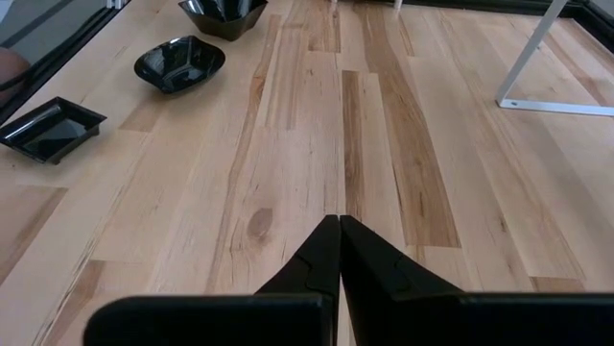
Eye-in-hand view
The picture puts point <209, 293> at a depth of 8 in.
The picture puts point <349, 73> at a depth of 15 in.
The picture puts point <204, 246> at a depth of 9 in.
The picture puts point <395, 182> at a depth of 11 in.
The picture puts point <466, 90> at a depth of 15 in.
